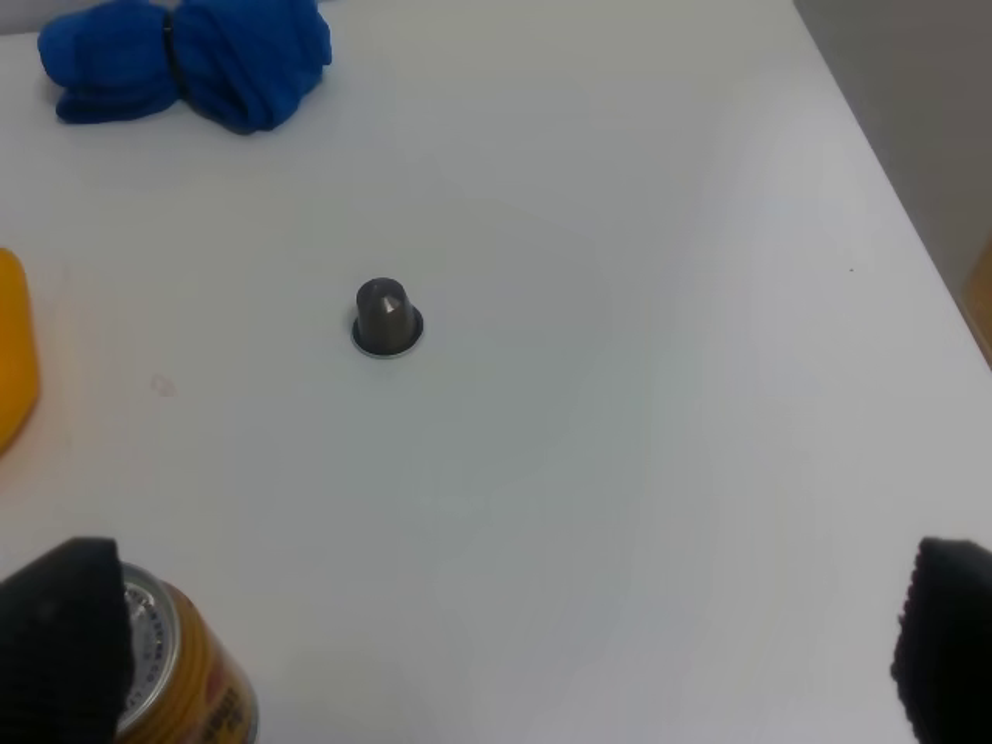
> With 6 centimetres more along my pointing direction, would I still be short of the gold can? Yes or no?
Yes.
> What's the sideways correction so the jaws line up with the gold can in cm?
9.3 centimetres left.
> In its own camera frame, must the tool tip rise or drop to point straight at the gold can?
Down, in the camera frame.
